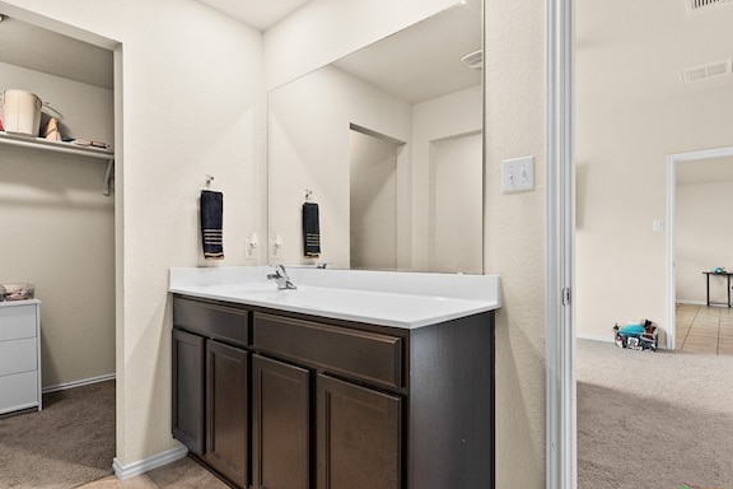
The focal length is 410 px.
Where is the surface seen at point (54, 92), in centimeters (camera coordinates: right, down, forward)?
(-243, -118, 328)

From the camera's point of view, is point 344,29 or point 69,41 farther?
point 69,41

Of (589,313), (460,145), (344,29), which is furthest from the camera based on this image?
(589,313)

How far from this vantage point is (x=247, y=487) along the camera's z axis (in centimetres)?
168

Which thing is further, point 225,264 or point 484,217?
point 225,264

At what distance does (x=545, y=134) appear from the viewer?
1.41m

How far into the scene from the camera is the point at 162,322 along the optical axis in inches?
85.7

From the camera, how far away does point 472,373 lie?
4.55ft

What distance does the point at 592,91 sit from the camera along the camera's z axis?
4.05 m

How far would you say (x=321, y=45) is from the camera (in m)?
2.28

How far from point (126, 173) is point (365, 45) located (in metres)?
1.34

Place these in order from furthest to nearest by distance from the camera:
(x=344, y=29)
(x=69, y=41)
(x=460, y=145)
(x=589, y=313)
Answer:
(x=589, y=313), (x=69, y=41), (x=344, y=29), (x=460, y=145)

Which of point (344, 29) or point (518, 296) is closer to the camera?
point (518, 296)

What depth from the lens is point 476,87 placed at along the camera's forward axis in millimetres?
1609

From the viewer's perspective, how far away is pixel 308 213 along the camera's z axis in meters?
2.37

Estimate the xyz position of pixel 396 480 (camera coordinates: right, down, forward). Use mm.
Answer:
(85, 659, 1126)

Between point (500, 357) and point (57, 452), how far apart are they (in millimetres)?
2387

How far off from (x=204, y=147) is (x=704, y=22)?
3464mm

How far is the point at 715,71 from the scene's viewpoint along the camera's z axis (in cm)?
362

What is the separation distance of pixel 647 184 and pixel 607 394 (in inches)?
104

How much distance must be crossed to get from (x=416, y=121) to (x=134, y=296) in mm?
1625

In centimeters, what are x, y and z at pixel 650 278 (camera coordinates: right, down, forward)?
(309, 37, 435)

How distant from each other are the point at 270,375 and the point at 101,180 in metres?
2.85
